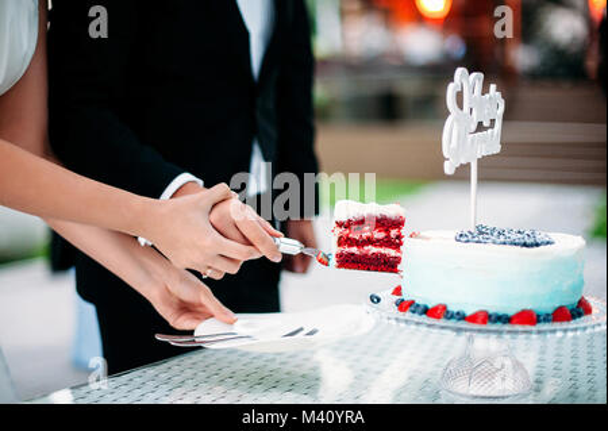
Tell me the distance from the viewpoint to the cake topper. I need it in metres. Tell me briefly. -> 1.36 m from the camera.
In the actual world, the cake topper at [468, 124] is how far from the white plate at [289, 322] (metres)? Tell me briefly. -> They're about 0.33 m apart.
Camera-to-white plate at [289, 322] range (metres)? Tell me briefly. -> Depth: 1.41 m.
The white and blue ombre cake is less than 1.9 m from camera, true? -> yes
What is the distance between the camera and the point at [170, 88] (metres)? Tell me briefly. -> About 1.52 m.
